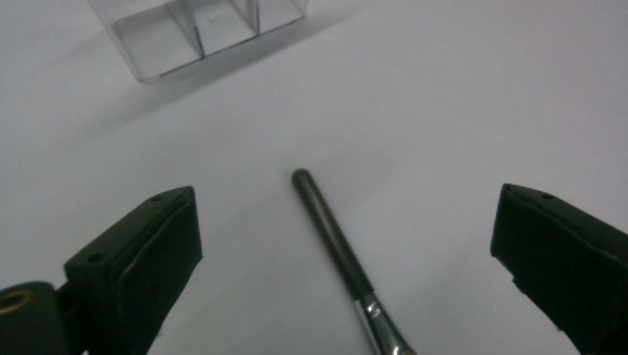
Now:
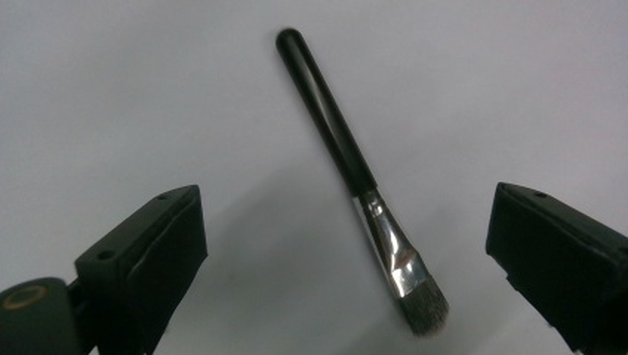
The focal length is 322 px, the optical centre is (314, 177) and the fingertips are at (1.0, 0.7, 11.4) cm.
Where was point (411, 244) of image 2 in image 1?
[409, 346]
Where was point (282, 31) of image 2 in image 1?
[296, 171]
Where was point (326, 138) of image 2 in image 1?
[330, 249]
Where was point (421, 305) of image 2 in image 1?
out of view
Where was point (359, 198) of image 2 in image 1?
[359, 301]
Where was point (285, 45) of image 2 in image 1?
[298, 180]
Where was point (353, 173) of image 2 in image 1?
[353, 279]
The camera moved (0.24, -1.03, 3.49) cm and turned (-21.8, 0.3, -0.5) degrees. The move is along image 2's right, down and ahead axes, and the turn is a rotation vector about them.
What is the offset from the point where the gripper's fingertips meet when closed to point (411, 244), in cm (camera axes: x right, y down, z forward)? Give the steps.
Same point in image 1: (409, 346)
Lens distortion: small
Corrected for the turn = (409, 346) rotated by (21.8, -0.3, 0.5) degrees = (396, 211)
Parallax in y = 211 - 244 = -33 px
Pixels from centre = 211 - 177 = 34 px
Depth = (focal length · move down - pixels from centre · move ahead) / parallax = (322 · (-1.03) - 34 · 3.49) / (-33) = (-331.66 - 118.66) / (-33) = -450.32 / (-33) = 13.6 cm
Right of the camera = (x - centre x) · depth / focal length = (411 - 314) · 13.6 / 322 = 4.1 cm
Down from the camera = (y - centre y) · depth / focal length = (244 - 177) · 13.6 / 322 = 2.8 cm
From the fingertips = (right, down, depth) - fingertips = (4.1, 2.8, 13.6) - (1.0, 0.7, 11.4) = (3.1, 2.1, 2.2) cm
Between the fingers? no
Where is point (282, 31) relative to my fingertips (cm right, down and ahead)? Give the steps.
Same point in image 1: (296, 171)
Lens distortion: small
Corrected for the turn = (296, 171) rotated by (21.8, -0.3, 0.5) degrees = (293, 41)
Parallax in x = 293 - 282 = 11 px
Pixels from centre = 293 - 314 = -21 px
Depth = (focal length · move right - pixels from centre · move ahead) / parallax = (322 · 0.24 - (-21) · 3.49) / 11 = (77.28 - (-73.29)) / 11 = 150.57 / 11 = 13.7 cm
Right of the camera = (x - centre x) · depth / focal length = (282 - 314) · 13.7 / 322 = -1.4 cm
Down from the camera = (y - centre y) · depth / focal length = (31 - 177) · 13.7 / 322 = -6.2 cm
From the fingertips = (right, down, depth) - fingertips = (-1.4, -6.2, 13.7) - (1.0, 0.7, 11.4) = (-2.4, -6.9, 2.3) cm
Between the fingers? no
